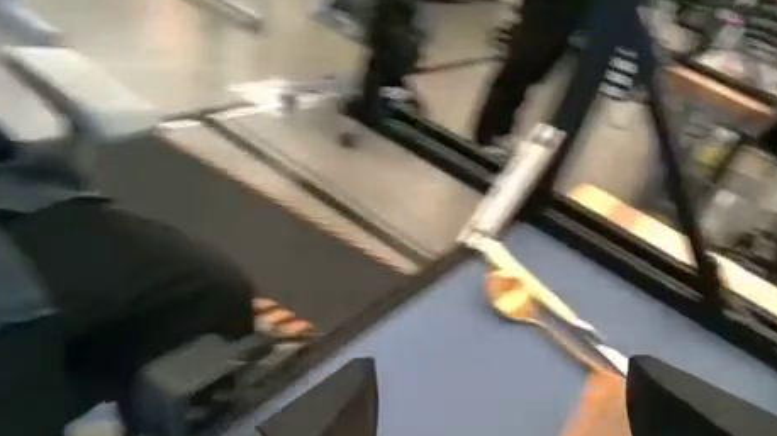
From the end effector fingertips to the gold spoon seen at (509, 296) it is 374 millimetres.
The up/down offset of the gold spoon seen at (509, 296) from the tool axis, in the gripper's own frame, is 111 millimetres down.
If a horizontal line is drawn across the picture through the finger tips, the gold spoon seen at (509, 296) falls above it.
